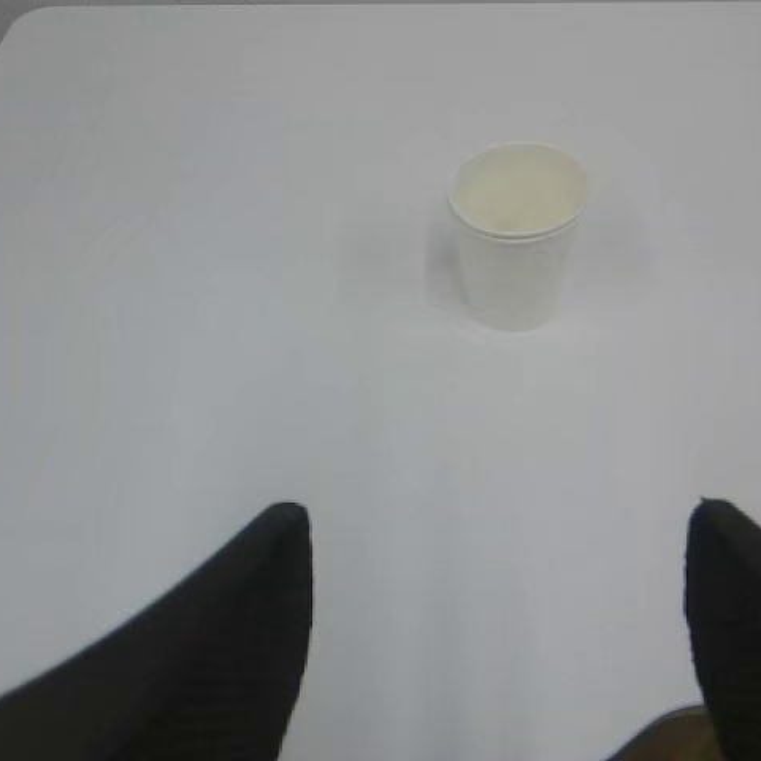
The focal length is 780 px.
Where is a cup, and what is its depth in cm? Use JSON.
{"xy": [519, 194], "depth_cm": 44.1}
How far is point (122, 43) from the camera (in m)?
0.620
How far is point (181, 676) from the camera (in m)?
0.077
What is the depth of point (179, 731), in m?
0.077
